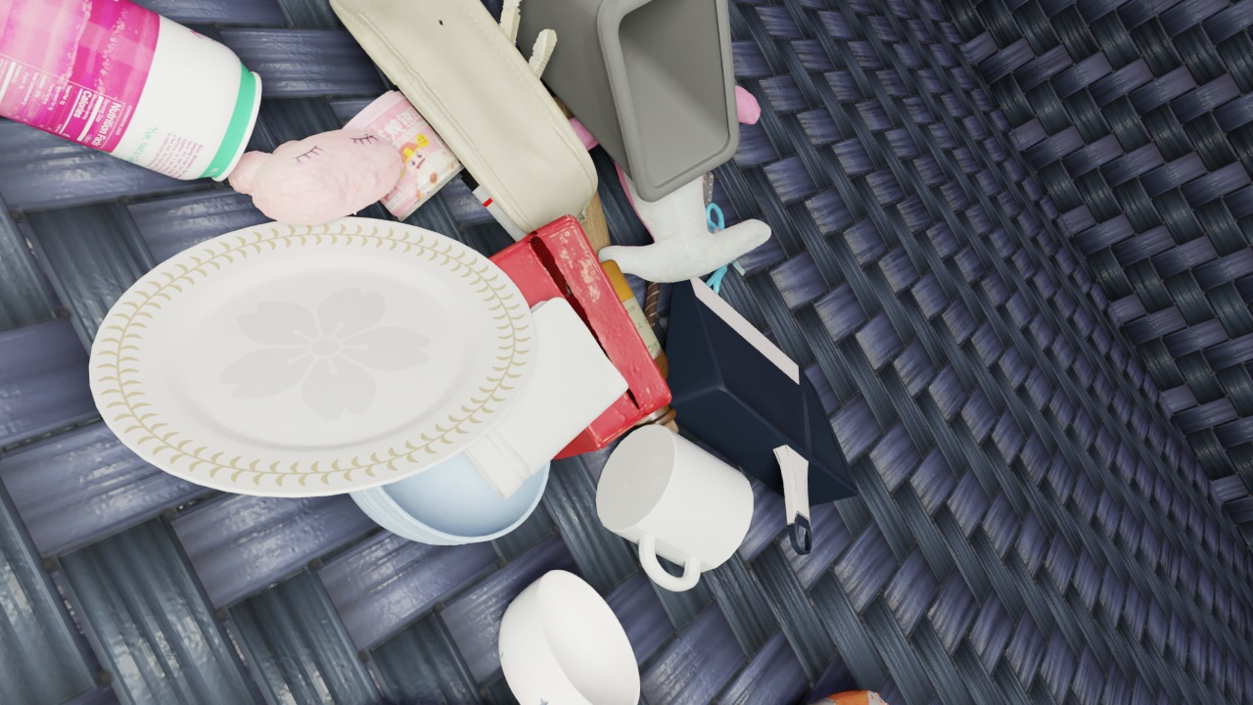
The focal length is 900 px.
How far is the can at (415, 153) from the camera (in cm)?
67.9
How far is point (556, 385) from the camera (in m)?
0.555
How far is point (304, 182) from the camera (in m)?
0.575
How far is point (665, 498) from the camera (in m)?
0.669
